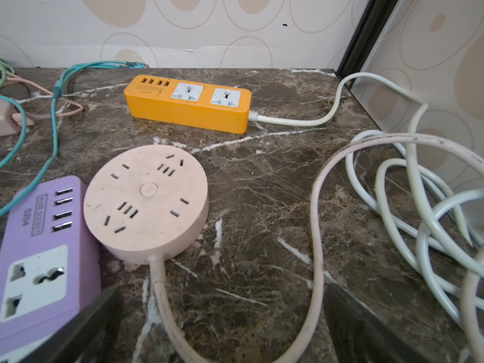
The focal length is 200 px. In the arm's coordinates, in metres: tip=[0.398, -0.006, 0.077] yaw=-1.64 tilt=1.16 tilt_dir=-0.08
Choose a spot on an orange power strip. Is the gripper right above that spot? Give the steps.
Orange power strip: pixel (187, 102)
Going straight down, the gripper lands at: (218, 317)
Gap right in the picture: about -0.040 m
Gap up in the picture: about 0.205 m
Picture right, in the arm's axes = (cos(yaw), sin(yaw)) = (cos(-1.64), sin(-1.64)) = (-0.069, -0.998)
Picture up, in the arm's axes = (-sin(yaw), cos(yaw)) = (0.998, -0.069)
Move = gap right * picture right + gap up * picture up = -0.040 * (-0.069, -0.998) + 0.205 * (0.998, -0.069) = (0.207, 0.026) m
New position = tip + move = (0.398, -0.006) + (0.207, 0.026) = (0.605, 0.020) m
Distance to move = sqrt(0.207^2 + 0.026^2) = 0.209 m
Lined up (within 0.02 m)? 0.209 >= 0.02, so no
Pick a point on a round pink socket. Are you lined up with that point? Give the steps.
Round pink socket: pixel (145, 201)
Going straight down, the gripper lands at: (218, 317)
Gap right in the picture: about -0.062 m
Gap up in the picture: about 0.073 m
Picture right, in the arm's axes = (cos(yaw), sin(yaw)) = (cos(-1.64), sin(-1.64)) = (-0.069, -0.998)
Picture up, in the arm's axes = (-sin(yaw), cos(yaw)) = (0.998, -0.069)
Move = gap right * picture right + gap up * picture up = -0.062 * (-0.069, -0.998) + 0.073 * (0.998, -0.069) = (0.077, 0.057) m
New position = tip + move = (0.398, -0.006) + (0.077, 0.057) = (0.475, 0.051) m
Distance to move = sqrt(0.077^2 + 0.057^2) = 0.096 m
Lined up (within 0.02 m)? 0.096 >= 0.02, so no
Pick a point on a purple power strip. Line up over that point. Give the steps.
Purple power strip: pixel (40, 267)
Going straight down, the gripper lands at: (218, 317)
Gap right in the picture: about -0.120 m
Gap up in the picture: about 0.023 m
Picture right, in the arm's axes = (cos(yaw), sin(yaw)) = (cos(-1.64), sin(-1.64)) = (-0.069, -0.998)
Picture up, in the arm's axes = (-sin(yaw), cos(yaw)) = (0.998, -0.069)
Move = gap right * picture right + gap up * picture up = -0.120 * (-0.069, -0.998) + 0.023 * (0.998, -0.069) = (0.031, 0.118) m
New position = tip + move = (0.398, -0.006) + (0.031, 0.118) = (0.429, 0.112) m
Distance to move = sqrt(0.031^2 + 0.118^2) = 0.122 m
Lined up before moving (within 0.02 m)? 0.122 >= 0.02, so no
